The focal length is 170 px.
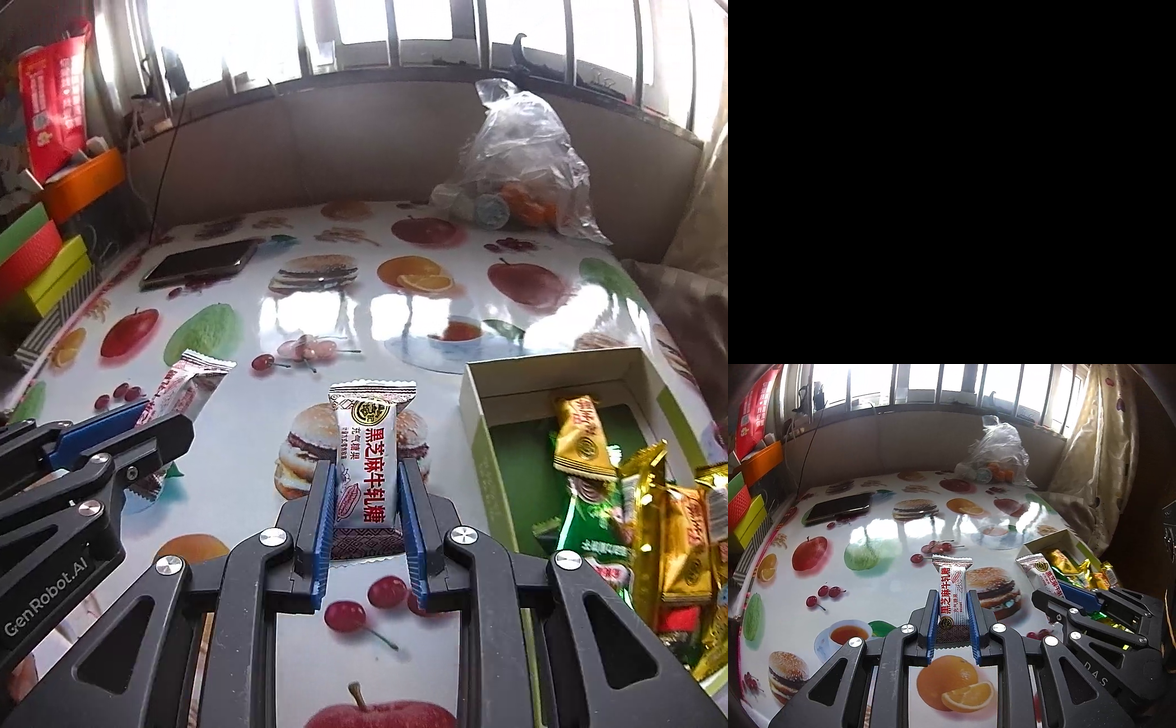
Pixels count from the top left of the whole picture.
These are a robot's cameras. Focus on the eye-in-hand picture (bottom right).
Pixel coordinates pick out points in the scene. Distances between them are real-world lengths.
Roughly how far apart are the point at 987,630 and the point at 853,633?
165 mm

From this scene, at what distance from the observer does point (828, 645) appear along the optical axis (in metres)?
0.143

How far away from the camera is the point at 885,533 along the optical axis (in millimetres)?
279

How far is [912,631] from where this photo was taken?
3.00 inches

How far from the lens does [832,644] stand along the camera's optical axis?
0.145m

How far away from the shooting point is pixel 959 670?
0.150m

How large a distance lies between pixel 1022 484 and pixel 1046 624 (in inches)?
15.77

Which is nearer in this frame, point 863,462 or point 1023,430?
point 863,462

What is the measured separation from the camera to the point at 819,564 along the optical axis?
0.218m

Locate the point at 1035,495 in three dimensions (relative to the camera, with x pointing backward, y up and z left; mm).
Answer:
(-454, 170, -254)

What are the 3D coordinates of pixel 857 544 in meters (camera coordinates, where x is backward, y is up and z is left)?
(-0.256, 0.013, 0.153)

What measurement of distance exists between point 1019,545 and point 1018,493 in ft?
0.759

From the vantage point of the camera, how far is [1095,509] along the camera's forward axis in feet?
1.597

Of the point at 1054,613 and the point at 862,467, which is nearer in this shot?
the point at 1054,613

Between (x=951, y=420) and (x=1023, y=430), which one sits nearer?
(x=951, y=420)

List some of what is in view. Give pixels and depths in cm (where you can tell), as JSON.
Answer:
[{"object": "white sesame nougat packet", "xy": [952, 585], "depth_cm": 11.9}, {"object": "curtain", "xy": [1092, 462]}, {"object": "snack box", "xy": [1064, 543], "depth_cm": 30.2}, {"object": "dark phone", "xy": [840, 507], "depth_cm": 31.2}]

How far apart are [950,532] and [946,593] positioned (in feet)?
0.626

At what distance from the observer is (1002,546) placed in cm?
28.6
